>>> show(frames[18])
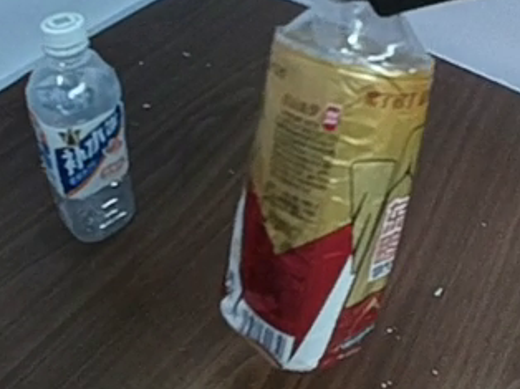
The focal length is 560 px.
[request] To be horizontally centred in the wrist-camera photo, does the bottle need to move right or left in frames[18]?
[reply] right
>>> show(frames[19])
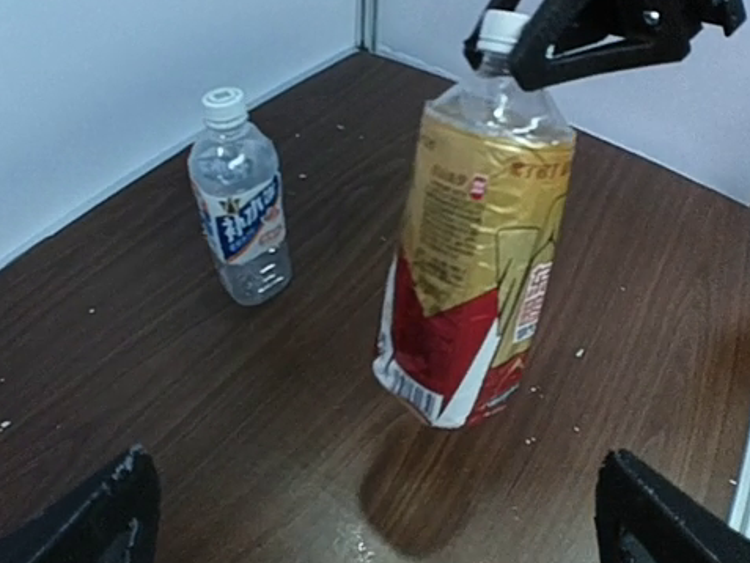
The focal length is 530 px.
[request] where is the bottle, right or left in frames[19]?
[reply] left
